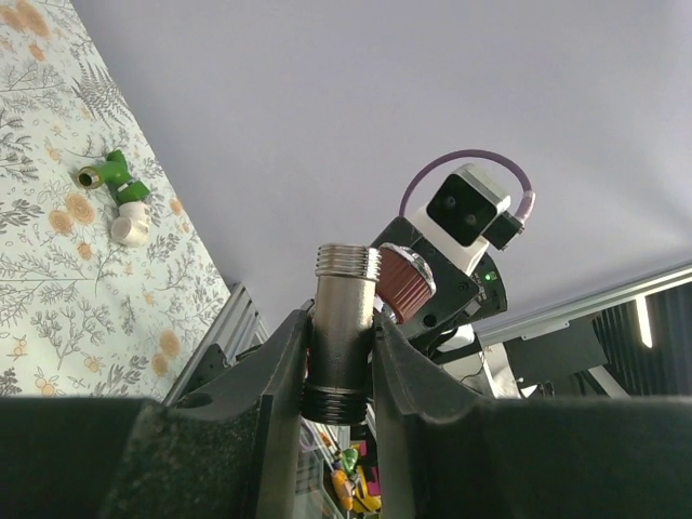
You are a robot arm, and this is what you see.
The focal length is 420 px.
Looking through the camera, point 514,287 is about 859 millimetres away.
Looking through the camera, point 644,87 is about 694 millimetres away.
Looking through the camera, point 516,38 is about 673 millimetres away.
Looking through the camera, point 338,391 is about 113 millimetres away.
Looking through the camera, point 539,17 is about 660 millimetres away.
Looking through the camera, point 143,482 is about 35 millimetres away.
